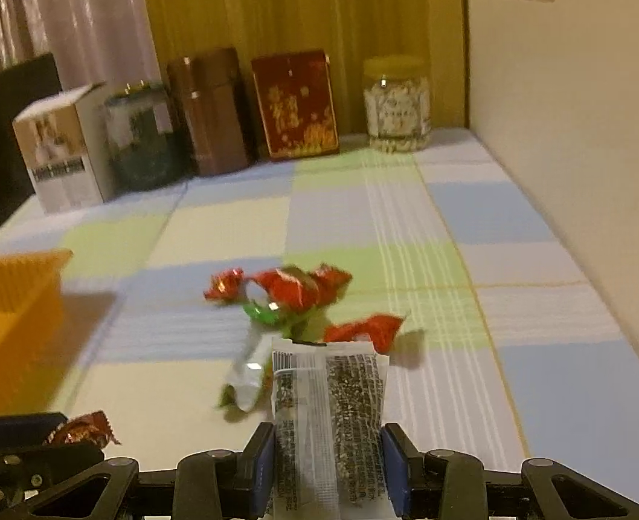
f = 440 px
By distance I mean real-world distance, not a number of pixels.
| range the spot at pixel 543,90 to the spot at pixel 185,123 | 51 cm |
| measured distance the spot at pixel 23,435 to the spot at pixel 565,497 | 21 cm |
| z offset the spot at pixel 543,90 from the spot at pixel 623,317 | 12 cm |
